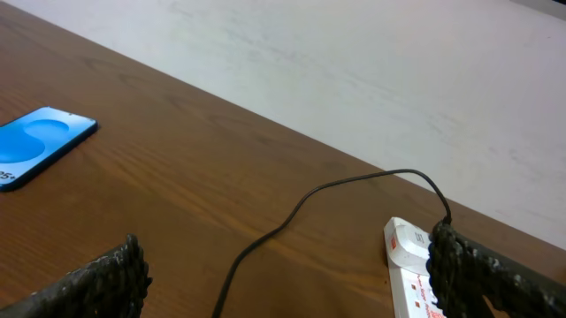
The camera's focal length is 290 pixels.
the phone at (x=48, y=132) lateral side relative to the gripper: left
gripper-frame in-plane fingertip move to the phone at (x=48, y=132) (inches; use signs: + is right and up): -11, -2
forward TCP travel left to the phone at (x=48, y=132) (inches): 10
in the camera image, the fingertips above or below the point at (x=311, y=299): above
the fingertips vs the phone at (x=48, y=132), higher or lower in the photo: lower
